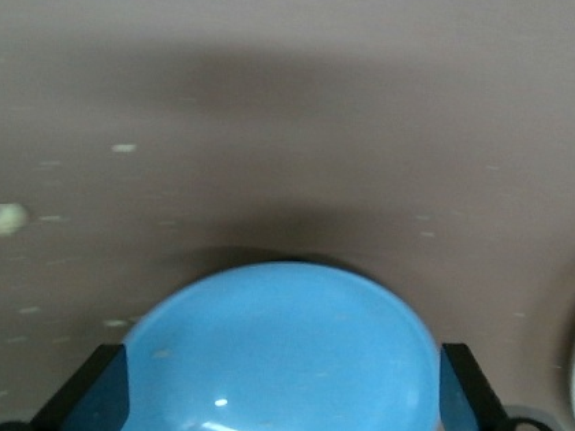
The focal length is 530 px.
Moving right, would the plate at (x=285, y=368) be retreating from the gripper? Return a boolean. False
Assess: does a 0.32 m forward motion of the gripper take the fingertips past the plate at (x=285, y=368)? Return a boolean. True
